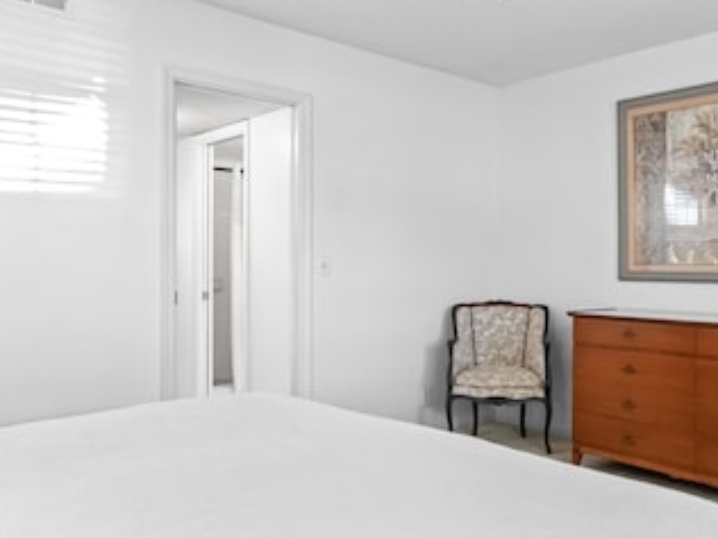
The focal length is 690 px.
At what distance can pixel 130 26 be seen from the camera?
3.32 m

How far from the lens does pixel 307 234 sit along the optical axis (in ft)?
13.1

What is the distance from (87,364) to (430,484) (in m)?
2.14

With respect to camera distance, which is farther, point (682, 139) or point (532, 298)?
point (532, 298)

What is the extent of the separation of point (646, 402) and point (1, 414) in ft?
9.61

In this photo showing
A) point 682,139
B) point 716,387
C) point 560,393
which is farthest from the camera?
point 560,393

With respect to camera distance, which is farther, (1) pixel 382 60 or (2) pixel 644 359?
(1) pixel 382 60

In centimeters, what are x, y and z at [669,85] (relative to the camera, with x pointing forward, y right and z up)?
(386, 182, 108)

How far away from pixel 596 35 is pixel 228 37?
78.4 inches

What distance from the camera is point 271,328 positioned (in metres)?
4.28

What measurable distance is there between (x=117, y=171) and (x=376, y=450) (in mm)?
2067

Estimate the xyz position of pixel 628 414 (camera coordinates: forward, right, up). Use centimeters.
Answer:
(347, 141, -76)

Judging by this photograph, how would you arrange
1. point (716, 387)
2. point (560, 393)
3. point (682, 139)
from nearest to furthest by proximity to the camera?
point (716, 387) < point (682, 139) < point (560, 393)

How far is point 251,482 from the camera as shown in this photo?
62.8 inches

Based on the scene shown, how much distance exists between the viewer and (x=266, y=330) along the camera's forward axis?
434 centimetres

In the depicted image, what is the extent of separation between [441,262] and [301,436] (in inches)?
109

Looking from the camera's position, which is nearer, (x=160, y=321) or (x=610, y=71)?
(x=160, y=321)

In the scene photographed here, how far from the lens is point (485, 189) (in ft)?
16.0

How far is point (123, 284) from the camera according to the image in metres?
3.30

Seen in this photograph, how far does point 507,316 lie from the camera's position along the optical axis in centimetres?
450

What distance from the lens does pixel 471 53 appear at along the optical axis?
418 cm

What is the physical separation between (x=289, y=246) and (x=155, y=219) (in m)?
0.88

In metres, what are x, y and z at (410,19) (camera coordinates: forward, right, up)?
(3.64, 0.28, 1.31)
